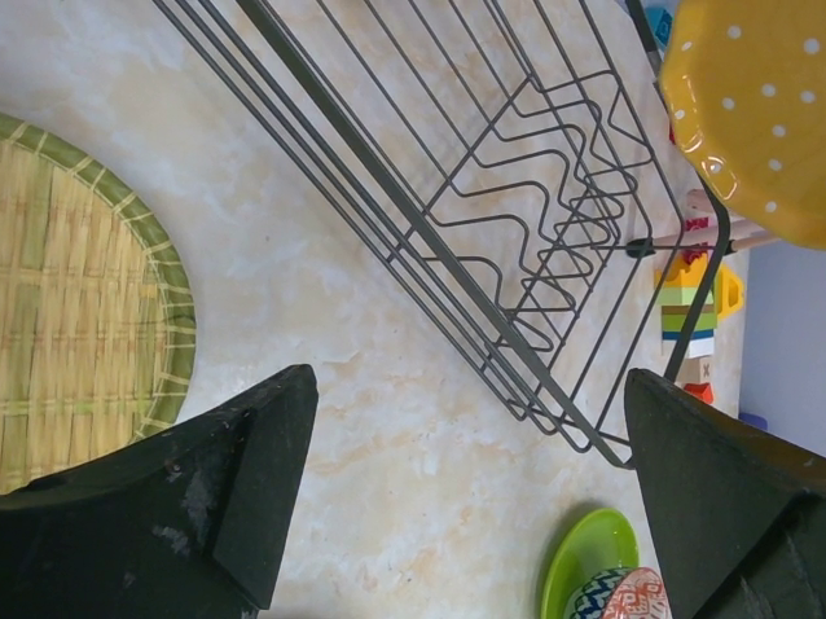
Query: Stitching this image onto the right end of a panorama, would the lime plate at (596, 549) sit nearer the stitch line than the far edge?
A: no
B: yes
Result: A
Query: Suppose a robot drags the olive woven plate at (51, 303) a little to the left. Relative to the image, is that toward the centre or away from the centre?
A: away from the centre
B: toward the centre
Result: A
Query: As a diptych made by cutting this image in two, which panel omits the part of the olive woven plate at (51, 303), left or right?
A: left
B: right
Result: B
